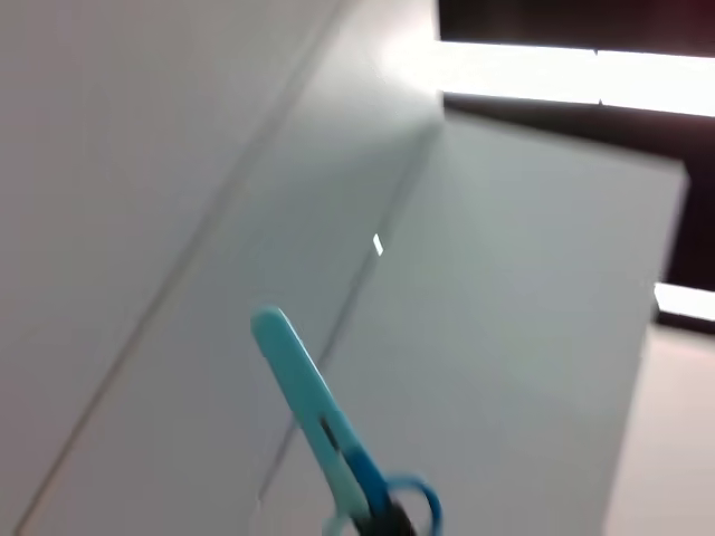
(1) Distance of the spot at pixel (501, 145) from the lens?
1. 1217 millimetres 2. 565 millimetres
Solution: 1. 1217 millimetres
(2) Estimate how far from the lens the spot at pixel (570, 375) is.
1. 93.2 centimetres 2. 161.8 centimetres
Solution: 1. 93.2 centimetres
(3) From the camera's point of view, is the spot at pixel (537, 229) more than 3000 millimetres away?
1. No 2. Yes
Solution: 1. No
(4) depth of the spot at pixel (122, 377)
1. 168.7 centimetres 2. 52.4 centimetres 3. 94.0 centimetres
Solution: 2. 52.4 centimetres
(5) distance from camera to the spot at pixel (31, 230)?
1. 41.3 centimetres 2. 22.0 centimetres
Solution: 1. 41.3 centimetres
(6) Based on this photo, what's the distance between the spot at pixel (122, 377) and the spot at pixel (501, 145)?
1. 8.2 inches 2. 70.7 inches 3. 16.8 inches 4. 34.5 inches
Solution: 4. 34.5 inches
